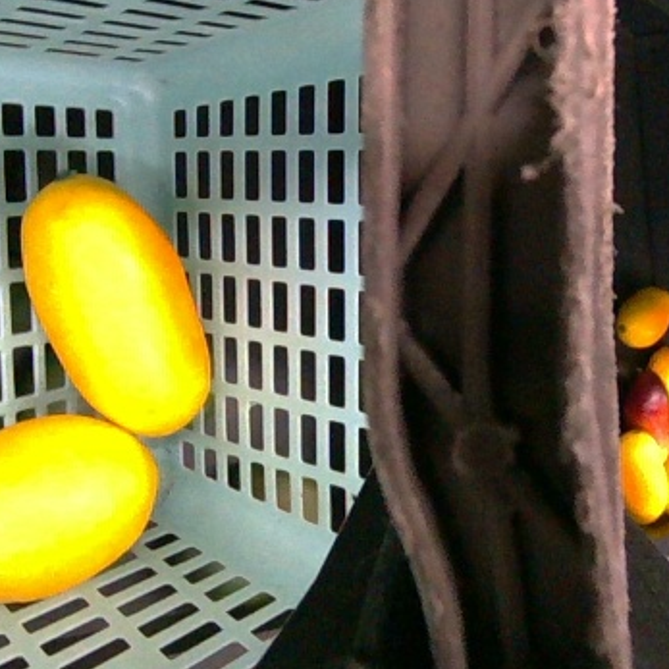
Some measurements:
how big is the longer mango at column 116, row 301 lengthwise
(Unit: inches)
Around 4.3in.
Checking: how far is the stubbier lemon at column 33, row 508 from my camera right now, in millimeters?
Around 274mm.
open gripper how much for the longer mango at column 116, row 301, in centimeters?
Around 5.7cm.
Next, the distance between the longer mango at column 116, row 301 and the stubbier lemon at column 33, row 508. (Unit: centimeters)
Around 7.9cm.
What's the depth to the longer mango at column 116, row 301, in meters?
Around 0.290m.
